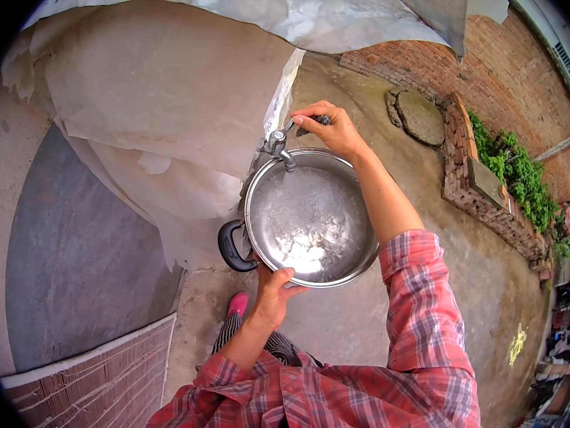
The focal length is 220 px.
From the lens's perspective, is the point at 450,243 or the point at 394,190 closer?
the point at 394,190

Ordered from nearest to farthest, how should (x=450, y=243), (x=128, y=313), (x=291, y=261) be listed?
(x=291, y=261) → (x=128, y=313) → (x=450, y=243)

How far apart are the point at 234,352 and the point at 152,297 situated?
0.674m

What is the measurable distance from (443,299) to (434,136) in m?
2.466

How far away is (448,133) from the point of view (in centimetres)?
187.4

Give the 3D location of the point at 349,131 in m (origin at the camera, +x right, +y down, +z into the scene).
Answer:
(0.097, -0.128, 0.312)

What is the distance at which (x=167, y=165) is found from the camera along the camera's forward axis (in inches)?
5.49

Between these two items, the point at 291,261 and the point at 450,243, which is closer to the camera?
the point at 291,261

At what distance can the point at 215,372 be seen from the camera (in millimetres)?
276

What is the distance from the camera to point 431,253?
8.86 inches

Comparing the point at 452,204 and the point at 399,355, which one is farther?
the point at 452,204

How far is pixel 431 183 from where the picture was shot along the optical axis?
183.4 centimetres

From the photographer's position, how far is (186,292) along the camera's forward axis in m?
1.212

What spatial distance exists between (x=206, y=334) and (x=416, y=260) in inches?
54.72

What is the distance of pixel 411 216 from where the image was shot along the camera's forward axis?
0.859 feet

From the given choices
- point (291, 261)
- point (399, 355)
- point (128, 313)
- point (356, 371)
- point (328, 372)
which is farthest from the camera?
point (128, 313)

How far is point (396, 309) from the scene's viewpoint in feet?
0.789

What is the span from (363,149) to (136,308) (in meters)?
0.859

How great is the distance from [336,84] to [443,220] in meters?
1.752

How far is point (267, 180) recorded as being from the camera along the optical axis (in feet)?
1.458

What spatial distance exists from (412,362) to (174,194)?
353mm

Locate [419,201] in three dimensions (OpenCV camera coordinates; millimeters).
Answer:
(1236, -126, 1753)

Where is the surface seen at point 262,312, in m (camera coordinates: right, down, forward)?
(-0.036, 0.150, 0.312)
